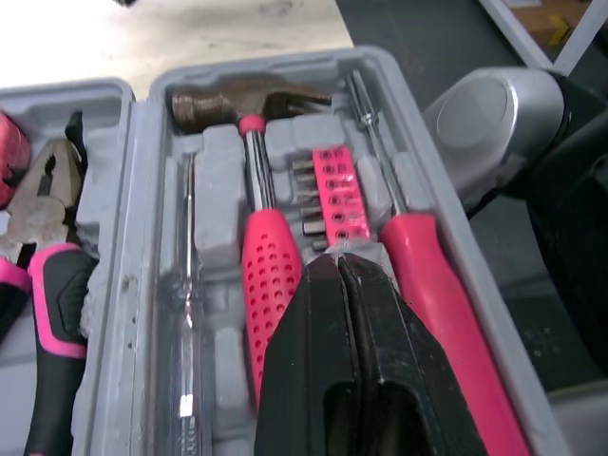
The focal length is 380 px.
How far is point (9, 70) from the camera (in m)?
0.211
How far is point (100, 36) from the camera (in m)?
0.229
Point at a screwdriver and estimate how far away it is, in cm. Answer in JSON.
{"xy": [433, 292], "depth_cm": 12.3}
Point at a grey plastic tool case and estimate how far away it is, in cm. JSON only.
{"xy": [129, 213], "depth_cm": 14.0}
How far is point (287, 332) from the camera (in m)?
0.068
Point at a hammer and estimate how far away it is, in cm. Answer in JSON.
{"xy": [245, 102], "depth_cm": 17.1}
